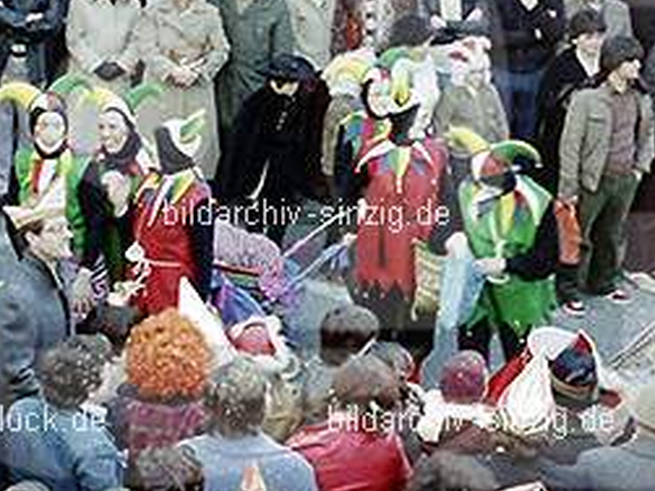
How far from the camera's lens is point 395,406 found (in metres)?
5.84

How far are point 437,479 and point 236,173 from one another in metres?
5.18

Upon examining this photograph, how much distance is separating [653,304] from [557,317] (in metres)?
0.55

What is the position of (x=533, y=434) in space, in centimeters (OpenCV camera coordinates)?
(56, 51, 549)

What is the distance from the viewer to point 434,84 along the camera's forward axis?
944 centimetres

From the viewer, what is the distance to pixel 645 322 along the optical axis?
998 cm

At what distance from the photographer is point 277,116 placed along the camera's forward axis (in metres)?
10.3

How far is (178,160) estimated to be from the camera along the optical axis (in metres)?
8.39

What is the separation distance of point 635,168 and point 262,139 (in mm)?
1876

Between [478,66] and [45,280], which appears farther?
[478,66]

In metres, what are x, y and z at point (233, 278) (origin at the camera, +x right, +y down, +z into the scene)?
(-0.40, 0.14, 8.42)

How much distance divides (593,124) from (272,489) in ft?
15.3

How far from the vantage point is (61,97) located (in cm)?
827

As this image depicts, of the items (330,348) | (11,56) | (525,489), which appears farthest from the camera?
(11,56)

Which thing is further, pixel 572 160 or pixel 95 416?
pixel 572 160

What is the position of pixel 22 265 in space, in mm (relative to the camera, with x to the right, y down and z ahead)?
(-1109, 71, 7204)

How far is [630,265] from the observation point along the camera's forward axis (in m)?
10.6

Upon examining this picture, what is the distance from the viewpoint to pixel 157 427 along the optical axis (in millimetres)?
5848

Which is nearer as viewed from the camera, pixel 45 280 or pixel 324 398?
pixel 324 398

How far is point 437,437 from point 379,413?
216 mm

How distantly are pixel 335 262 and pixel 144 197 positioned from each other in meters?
2.09

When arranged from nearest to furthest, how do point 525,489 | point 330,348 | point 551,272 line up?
point 525,489 → point 330,348 → point 551,272

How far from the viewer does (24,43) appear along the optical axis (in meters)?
10.8
